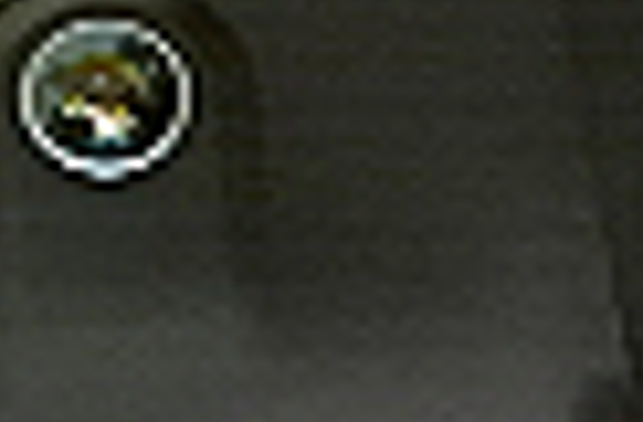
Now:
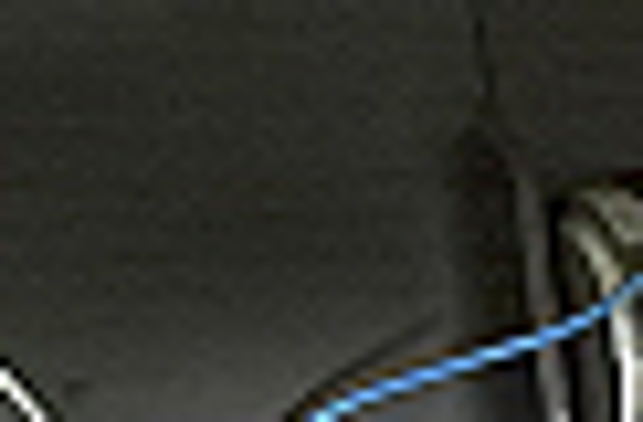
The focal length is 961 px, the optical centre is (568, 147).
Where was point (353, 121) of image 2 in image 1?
out of view
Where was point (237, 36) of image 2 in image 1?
[335, 327]
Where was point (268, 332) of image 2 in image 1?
out of view
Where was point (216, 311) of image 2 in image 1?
out of view
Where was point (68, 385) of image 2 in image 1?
out of view
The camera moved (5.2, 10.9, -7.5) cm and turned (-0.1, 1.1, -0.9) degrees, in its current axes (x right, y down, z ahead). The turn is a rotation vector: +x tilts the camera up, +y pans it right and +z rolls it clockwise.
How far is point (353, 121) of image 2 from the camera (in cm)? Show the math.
Same point in image 1: out of view, so can't triangulate
Depth by eye ≈ 41.3 cm
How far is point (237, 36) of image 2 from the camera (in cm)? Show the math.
Same point in image 1: (335, 327)
Lens distortion: small
With the camera's turn undone = (335, 327) rotated by (0.1, -1.1, 0.9) degrees = (313, 322)
Shift in y = 322 - 36 = 286 px
Pixels from centre = 322 - 147 = 175 px
Depth = (focal length * move down - pixels from centre * move ahead) / shift = (961 * 10.9 - 175 * (-7.5)) / 286 = (10474.9 - (-1312.5)) / 286 = 11787.4 / 286 = 41.2 cm
